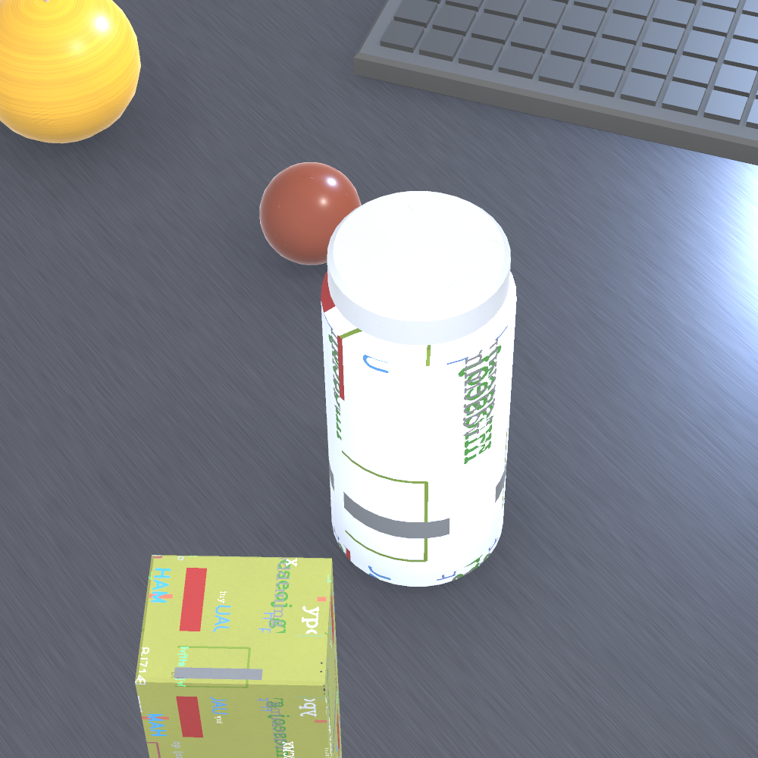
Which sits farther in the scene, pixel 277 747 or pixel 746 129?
pixel 746 129

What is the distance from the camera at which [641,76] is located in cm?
88.0

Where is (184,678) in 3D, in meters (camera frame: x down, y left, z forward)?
(0.073, 0.047, 0.478)

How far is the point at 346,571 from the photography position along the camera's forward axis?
72.3 centimetres

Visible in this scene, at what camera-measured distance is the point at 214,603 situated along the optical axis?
1.616 ft

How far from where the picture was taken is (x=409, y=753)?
0.67m

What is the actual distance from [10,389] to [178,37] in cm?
22.7

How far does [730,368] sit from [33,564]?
0.937 ft

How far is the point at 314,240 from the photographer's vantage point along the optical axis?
31.51 inches

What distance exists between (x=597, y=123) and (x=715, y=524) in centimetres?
22.2

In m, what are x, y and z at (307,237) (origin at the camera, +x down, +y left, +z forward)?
(-0.058, 0.029, 0.799)

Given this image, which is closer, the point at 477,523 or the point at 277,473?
the point at 477,523

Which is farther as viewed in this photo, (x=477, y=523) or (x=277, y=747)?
(x=477, y=523)

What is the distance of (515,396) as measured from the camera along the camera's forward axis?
0.78 meters

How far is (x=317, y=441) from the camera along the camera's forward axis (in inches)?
30.09

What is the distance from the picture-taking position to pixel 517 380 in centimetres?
78.4

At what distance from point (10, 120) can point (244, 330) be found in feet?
0.48
